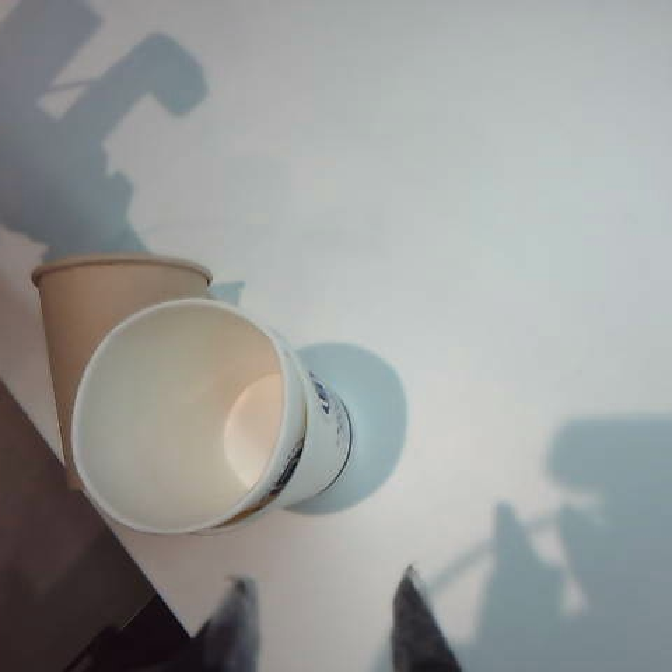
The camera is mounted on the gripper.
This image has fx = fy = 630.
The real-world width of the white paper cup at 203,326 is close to 8 centimeters.
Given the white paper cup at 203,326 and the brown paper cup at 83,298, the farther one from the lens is the brown paper cup.
